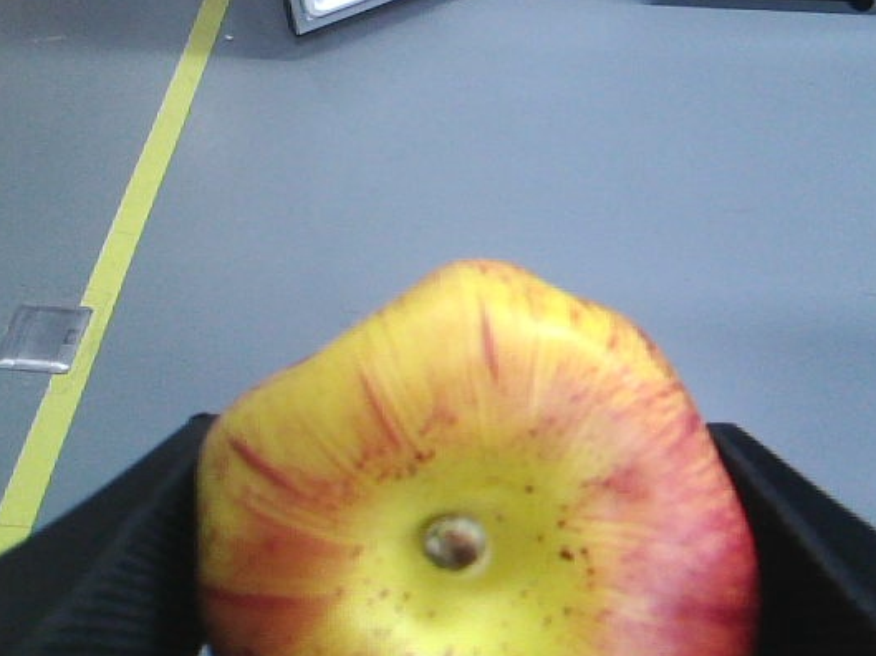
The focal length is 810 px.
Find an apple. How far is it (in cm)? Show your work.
Pixel: (477, 499)
Opposite edges: (197, 478), (727, 478)
Apparent span = 727 - 197 = 530 px
Real span ~ 6.5 cm
Depth = focal length * real span / apparent span = 810 * 6.5 / 530 = 9.9 cm
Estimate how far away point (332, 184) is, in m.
1.434
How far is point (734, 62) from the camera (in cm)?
159.8
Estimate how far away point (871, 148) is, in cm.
146.9
